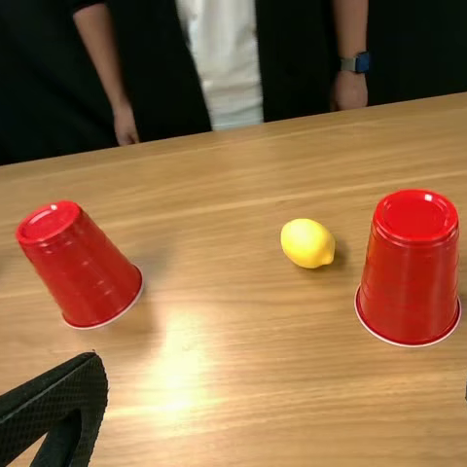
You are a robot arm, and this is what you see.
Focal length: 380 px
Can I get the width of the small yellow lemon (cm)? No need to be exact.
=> 6 centimeters.
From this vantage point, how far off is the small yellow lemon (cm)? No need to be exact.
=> 39 centimeters.
